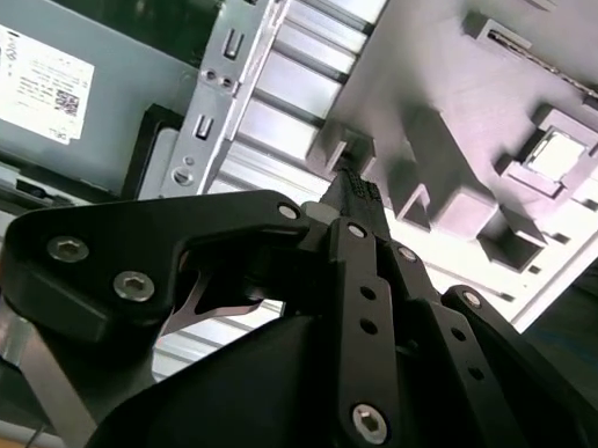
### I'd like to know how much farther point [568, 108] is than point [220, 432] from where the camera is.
Looks like 28.3 cm.

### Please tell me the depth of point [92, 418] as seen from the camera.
The depth is 6.7 cm.

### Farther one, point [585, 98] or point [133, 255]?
Point [585, 98] is further away.

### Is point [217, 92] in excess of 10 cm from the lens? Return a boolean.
True

